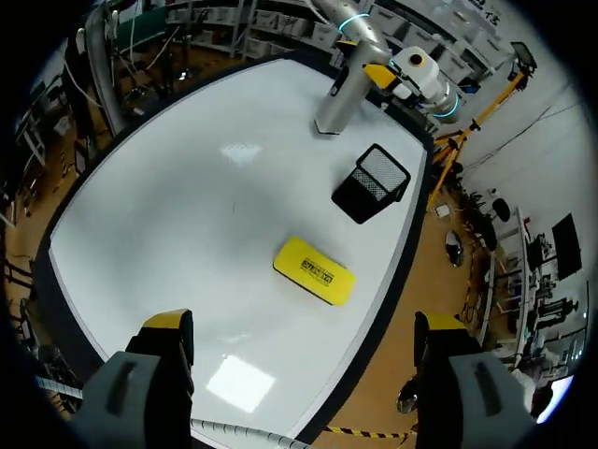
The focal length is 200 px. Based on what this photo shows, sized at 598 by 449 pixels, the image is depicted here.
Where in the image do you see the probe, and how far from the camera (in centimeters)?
(336,97), 25.0 centimeters

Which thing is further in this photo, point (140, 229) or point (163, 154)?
point (163, 154)

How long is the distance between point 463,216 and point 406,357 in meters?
1.751

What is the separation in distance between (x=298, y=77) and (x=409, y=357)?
1.692 metres

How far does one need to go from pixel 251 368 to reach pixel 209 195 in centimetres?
25.5

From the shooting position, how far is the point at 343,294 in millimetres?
248

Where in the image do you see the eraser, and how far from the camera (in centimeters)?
[314,269], 25.3 centimeters

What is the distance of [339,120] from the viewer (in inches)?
11.39

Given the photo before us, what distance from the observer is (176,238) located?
23.7 centimetres

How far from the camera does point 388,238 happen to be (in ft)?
1.096

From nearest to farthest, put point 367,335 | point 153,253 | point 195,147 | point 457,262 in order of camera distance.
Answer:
point 153,253
point 367,335
point 195,147
point 457,262

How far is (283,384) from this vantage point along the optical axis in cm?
20.7

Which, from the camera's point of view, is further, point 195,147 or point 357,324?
point 195,147

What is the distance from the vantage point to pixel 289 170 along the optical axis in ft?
1.071

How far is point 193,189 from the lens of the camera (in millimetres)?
268

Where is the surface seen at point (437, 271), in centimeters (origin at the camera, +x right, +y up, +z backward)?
(114.4, -36.7, -137.3)

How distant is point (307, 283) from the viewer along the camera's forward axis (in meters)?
0.245

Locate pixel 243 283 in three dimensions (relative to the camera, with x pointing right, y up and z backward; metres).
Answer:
(-0.079, -0.073, -0.245)

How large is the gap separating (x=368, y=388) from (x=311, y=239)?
4.105 feet

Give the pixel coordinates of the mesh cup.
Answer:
(372, 182)
